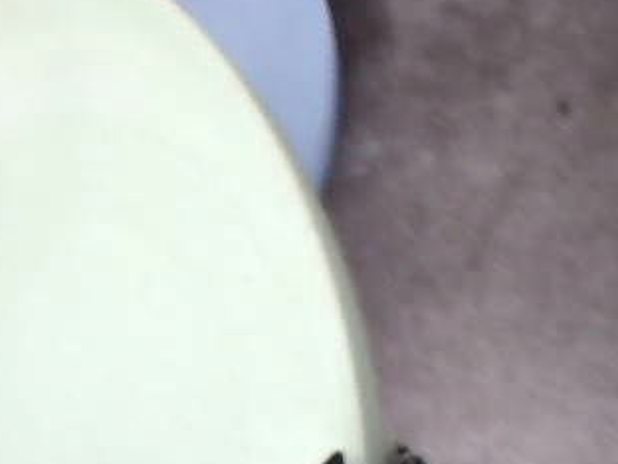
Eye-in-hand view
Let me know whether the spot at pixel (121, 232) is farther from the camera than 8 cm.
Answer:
yes
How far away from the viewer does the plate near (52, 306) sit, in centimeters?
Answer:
I'd estimate 18.4 cm.
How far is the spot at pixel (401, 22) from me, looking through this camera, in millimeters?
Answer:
It's roughly 346 mm from the lens.
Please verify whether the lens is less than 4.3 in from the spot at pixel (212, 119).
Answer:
no
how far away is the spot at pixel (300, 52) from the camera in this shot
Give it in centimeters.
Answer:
I'd estimate 36.5 cm.
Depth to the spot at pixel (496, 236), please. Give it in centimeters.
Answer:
About 32.0 cm.
